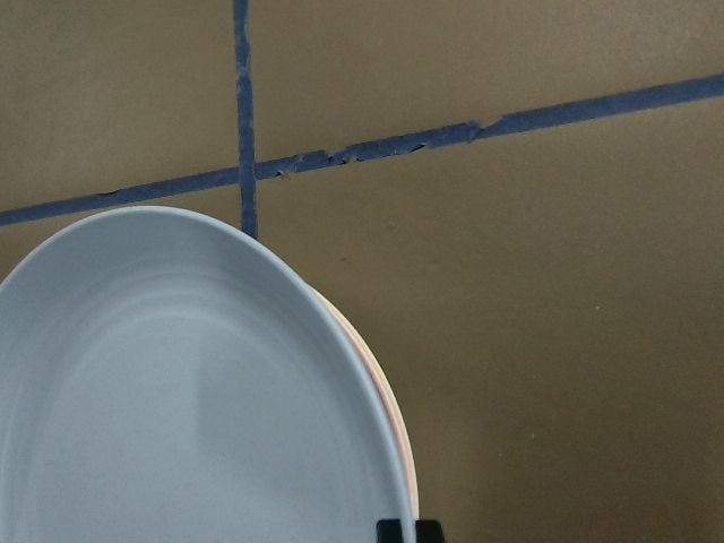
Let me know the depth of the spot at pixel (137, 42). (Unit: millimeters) About 331 millimeters.
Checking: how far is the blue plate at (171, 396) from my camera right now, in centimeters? About 21.4 centimeters.
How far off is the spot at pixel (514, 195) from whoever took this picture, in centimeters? About 24.6 centimeters.
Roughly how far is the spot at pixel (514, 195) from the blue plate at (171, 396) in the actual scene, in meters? About 0.176 meters.
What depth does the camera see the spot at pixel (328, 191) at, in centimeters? About 27.6 centimeters.
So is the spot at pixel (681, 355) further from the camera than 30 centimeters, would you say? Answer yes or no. No.
